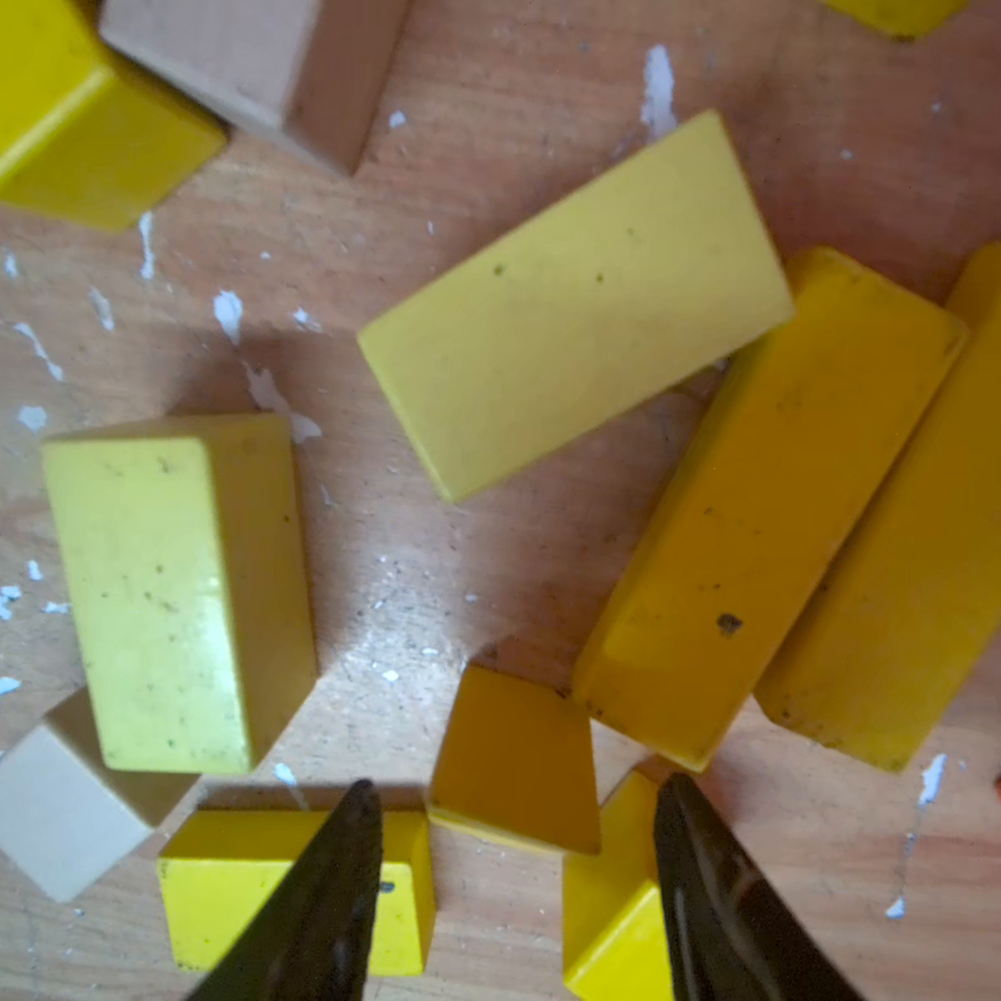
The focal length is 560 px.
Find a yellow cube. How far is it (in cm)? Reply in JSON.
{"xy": [171, 495], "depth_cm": 9.3}
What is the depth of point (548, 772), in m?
0.10
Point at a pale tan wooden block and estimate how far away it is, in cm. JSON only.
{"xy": [66, 815], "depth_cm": 10.8}
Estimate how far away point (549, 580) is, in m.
0.12
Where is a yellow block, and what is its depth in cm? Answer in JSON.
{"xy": [638, 279], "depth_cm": 8.1}
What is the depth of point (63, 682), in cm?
13.7
